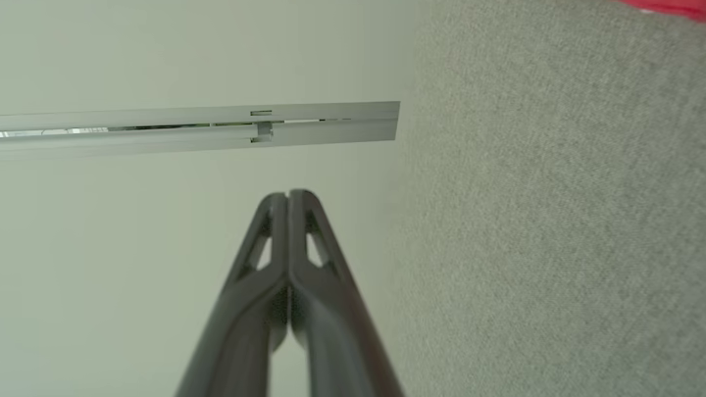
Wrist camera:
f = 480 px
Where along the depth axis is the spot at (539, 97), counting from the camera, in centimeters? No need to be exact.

Seen from the camera, the spot at (539, 97) lies at a depth of 22 cm.

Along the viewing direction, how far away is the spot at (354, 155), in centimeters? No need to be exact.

The spot at (354, 155) appears at a camera distance of 85 cm.

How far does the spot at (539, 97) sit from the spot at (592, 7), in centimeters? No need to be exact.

The distance from the spot at (592, 7) to the spot at (539, 97) is 4 cm.

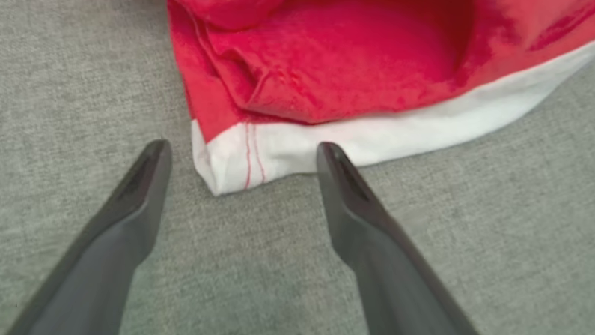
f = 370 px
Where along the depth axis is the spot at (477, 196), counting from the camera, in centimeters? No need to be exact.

Seen from the camera, the spot at (477, 196) lies at a depth of 13 cm.

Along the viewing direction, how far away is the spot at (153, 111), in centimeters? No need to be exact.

The spot at (153, 111) appears at a camera distance of 10 cm.

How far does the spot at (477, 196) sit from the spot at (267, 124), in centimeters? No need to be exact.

The distance from the spot at (267, 124) to the spot at (477, 196) is 8 cm.

